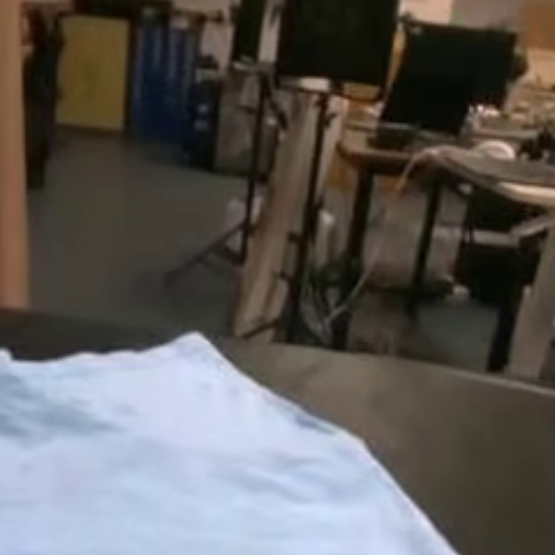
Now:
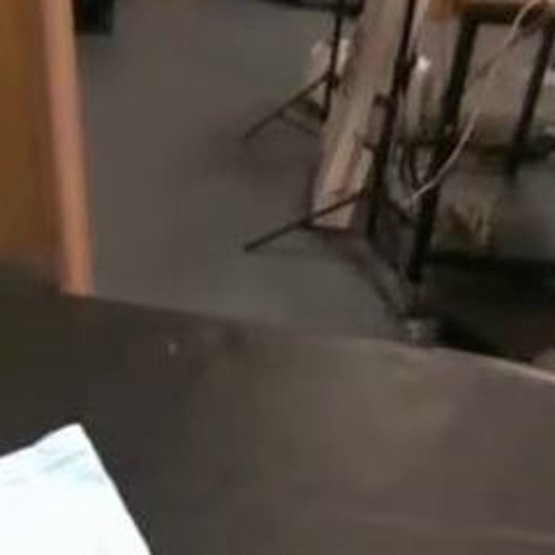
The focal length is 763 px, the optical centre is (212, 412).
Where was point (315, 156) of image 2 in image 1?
[234, 293]
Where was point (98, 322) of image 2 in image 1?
[79, 329]
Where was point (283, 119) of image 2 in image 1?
[204, 263]
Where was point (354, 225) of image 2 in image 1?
hidden
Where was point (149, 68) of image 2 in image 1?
[77, 218]
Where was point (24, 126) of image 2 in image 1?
out of view
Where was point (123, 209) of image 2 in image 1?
hidden
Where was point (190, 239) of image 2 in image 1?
hidden
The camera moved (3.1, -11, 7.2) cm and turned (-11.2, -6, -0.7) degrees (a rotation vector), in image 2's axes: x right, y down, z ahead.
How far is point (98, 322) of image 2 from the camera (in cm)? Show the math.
Match in image 1: (79, 329)
Lens distortion: small
Corrected for the turn = (79, 329) rotated by (11.2, 6, 0.7) degrees = (159, 174)
Disparity in y = 174 − 322 = -148 px
Pixels from centre = 174 − 412 = -238 px
Depth = (focal length × move down − pixels from centre × move ahead) ÷ disparity = (763 × (-11) − (-238) × 7.2) ÷ (-148) = (-8393 − (-1713.6)) ÷ (-148) = -6679.4 ÷ (-148) = 45.1 cm
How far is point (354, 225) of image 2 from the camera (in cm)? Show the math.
Match in image 1: hidden, so can't triangulate
Depth ≈ 243.1 cm
